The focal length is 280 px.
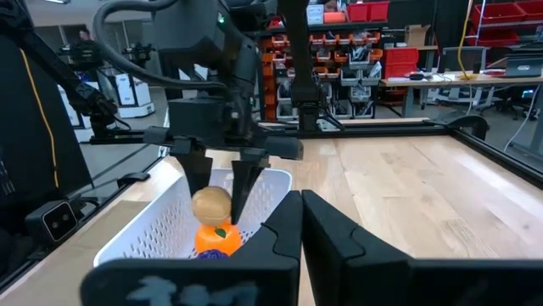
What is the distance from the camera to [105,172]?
2.58 m

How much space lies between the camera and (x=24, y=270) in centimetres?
32.5

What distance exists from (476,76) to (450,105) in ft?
3.84

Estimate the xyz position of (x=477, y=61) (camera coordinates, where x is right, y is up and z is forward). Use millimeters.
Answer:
(1933, 869, 2541)

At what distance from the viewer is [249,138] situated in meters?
0.30

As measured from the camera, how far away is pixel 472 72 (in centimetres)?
232.6

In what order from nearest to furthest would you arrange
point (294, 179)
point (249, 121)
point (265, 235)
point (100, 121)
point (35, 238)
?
1. point (265, 235)
2. point (249, 121)
3. point (35, 238)
4. point (294, 179)
5. point (100, 121)

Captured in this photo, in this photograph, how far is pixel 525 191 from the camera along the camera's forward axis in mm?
427

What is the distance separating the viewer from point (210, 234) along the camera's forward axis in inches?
11.85

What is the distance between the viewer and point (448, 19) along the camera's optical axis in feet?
10.92

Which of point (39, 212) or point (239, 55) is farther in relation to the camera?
point (39, 212)

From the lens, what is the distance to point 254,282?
3.4 centimetres

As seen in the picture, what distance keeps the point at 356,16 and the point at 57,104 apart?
7.591 feet

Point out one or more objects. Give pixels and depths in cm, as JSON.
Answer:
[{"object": "round orange toy fruit", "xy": [216, 239], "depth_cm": 29.7}]

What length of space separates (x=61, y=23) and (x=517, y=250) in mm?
5542

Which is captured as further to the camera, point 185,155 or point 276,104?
point 276,104

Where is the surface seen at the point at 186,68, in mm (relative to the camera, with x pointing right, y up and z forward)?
(-82, 81, 259)

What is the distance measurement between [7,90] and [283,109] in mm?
1880
